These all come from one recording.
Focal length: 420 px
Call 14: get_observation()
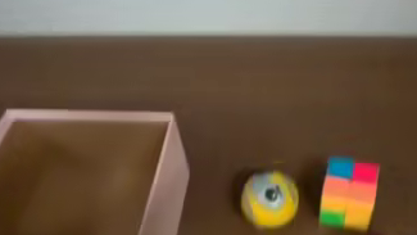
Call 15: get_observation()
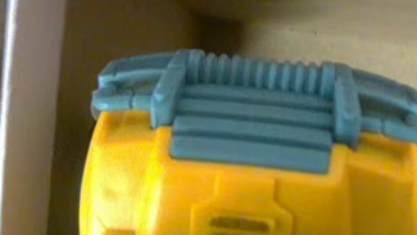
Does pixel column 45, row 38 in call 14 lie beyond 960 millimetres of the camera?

nope

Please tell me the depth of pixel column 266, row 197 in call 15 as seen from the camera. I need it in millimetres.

It's roughly 61 millimetres from the lens.

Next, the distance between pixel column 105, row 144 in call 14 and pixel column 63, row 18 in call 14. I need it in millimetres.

Around 337 millimetres, point to point.

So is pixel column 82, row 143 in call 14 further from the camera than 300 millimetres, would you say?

yep

